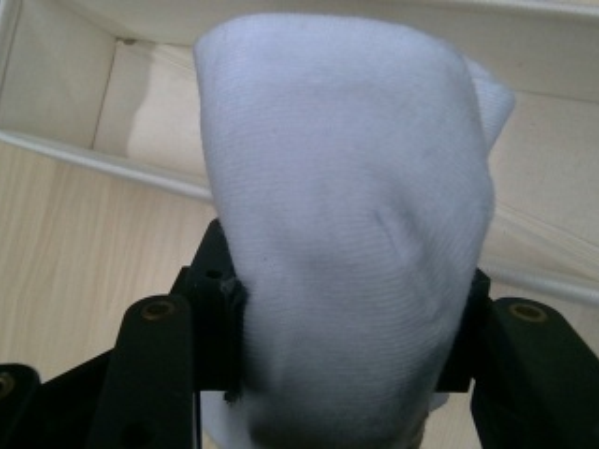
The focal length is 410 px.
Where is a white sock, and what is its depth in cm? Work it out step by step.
Location: (343, 244)
Endpoints: (225, 231), (485, 231)
Apparent size = 485 - 225 = 260 px
True size ≈ 5.0 cm
Distance from the camera = focal length * true size / apparent size = 410 * 5.0 / 260 = 7.9 cm
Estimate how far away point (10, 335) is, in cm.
36.8
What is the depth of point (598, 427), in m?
0.05
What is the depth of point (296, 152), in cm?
7.7
